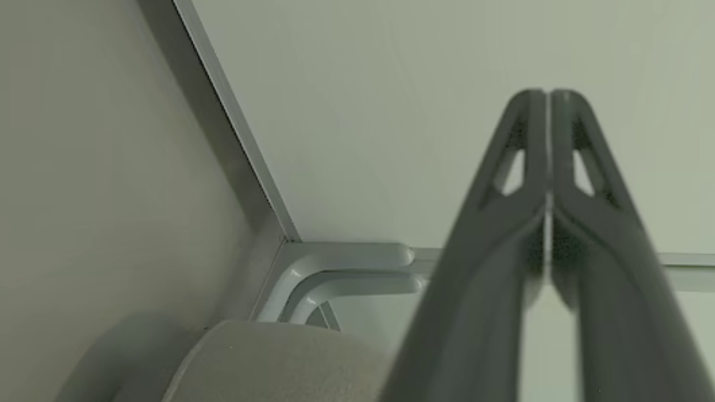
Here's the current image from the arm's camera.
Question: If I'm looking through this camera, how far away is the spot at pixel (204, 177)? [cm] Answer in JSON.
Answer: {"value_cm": 91.8}

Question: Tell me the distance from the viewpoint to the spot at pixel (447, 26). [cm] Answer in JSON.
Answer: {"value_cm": 64.5}

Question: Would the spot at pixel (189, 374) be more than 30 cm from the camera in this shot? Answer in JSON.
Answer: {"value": true}

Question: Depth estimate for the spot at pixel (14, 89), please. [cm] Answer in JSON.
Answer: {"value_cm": 64.1}

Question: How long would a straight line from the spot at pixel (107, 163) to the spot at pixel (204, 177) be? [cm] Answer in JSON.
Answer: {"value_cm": 17.5}

